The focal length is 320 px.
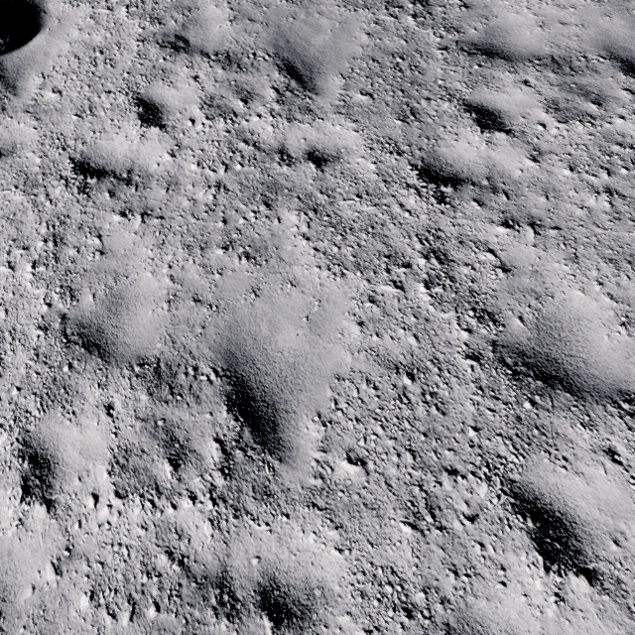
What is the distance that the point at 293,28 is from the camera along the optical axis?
173 inches

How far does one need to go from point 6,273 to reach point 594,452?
19.0 feet

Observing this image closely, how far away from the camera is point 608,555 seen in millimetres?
2197

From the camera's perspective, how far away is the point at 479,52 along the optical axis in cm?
412

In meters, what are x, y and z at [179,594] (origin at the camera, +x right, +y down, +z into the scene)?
(-1.03, 2.06, 2.36)

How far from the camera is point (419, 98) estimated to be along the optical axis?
3922 mm

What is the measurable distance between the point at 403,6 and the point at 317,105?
231cm

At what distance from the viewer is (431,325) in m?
2.91

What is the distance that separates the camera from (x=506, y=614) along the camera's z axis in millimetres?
2150

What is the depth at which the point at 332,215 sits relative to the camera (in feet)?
11.2

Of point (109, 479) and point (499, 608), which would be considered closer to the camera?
point (499, 608)

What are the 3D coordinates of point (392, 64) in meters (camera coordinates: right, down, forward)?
(0.97, -3.28, 4.13)

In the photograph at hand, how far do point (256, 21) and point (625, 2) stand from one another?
4.96 metres

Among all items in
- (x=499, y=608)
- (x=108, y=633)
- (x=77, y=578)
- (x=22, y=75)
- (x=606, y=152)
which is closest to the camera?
(x=499, y=608)

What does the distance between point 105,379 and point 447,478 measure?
3.10 meters

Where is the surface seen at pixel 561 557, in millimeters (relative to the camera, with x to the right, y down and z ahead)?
(1705, 1677, 2223)

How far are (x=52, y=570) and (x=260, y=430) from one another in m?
1.92

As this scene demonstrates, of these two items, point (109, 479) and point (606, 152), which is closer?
point (109, 479)

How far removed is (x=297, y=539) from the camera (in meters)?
2.41

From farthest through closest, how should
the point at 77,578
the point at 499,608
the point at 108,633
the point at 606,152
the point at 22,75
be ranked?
the point at 22,75, the point at 606,152, the point at 77,578, the point at 108,633, the point at 499,608

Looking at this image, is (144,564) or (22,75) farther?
(22,75)

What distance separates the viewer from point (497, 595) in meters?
2.19

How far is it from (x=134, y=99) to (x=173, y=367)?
3.68 metres
